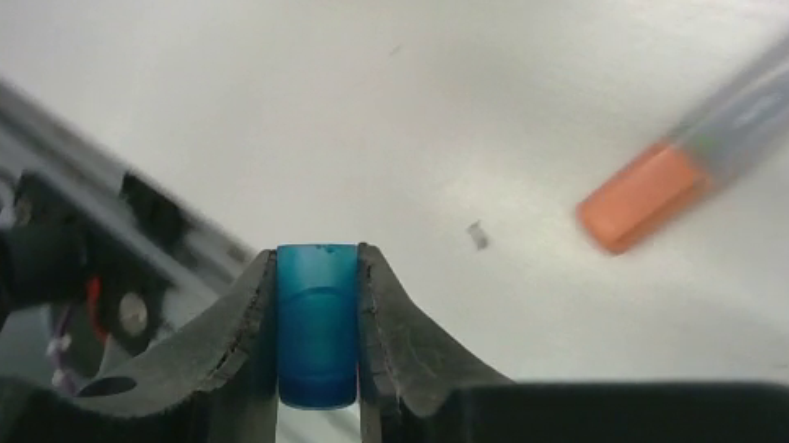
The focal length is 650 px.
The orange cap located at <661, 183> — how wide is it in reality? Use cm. 2.3
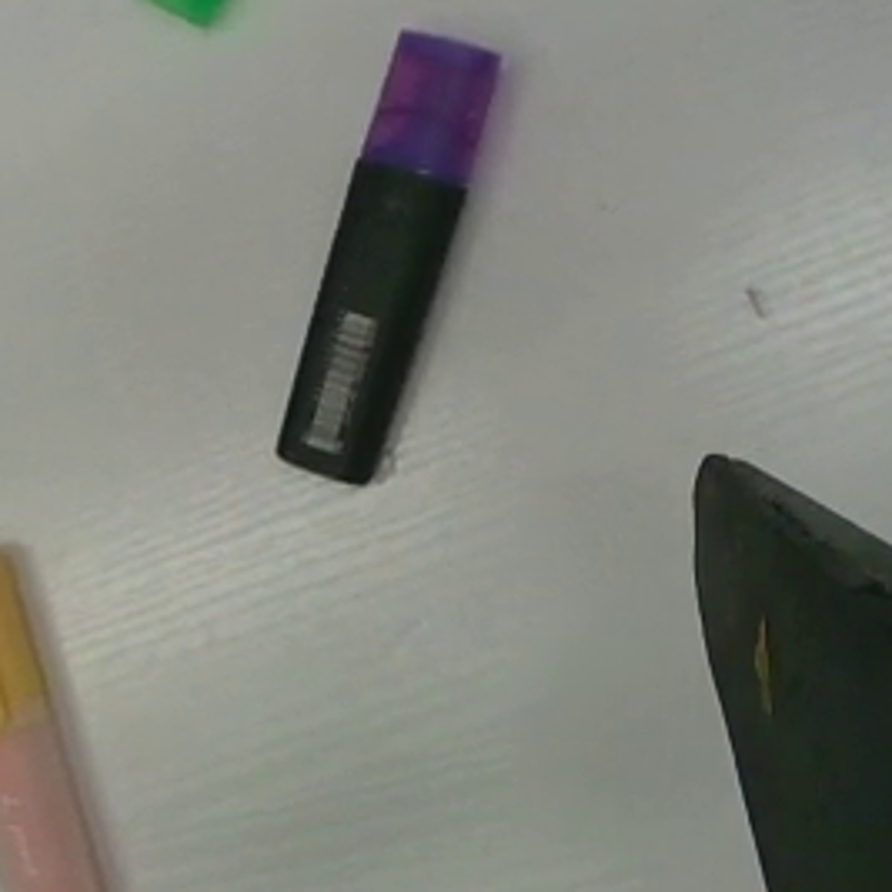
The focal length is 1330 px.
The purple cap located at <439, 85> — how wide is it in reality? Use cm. 2.4
